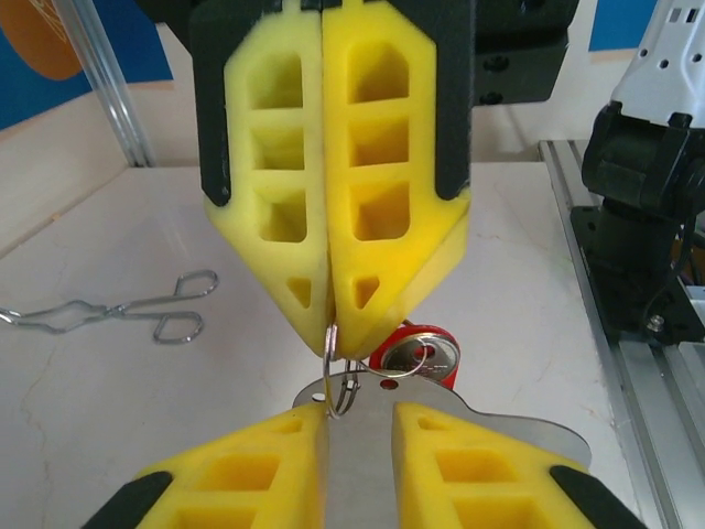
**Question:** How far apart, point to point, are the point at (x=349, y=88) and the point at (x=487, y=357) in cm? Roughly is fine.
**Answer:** 31 centimetres

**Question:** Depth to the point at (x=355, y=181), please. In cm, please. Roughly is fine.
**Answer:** 8 centimetres

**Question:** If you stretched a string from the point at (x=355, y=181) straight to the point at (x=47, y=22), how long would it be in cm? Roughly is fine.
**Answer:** 84 centimetres

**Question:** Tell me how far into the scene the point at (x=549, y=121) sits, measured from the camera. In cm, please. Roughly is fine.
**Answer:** 65 centimetres

